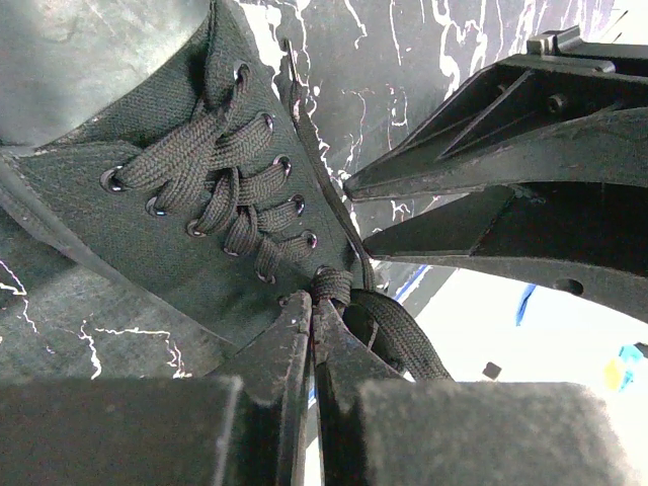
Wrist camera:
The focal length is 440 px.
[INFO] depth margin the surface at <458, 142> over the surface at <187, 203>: 28 mm
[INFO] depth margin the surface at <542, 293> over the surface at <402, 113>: 576 mm
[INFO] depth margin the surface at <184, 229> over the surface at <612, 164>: 24 mm
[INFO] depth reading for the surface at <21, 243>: 142 mm
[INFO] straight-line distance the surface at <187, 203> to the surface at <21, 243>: 61 mm
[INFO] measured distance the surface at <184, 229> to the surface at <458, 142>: 101 mm
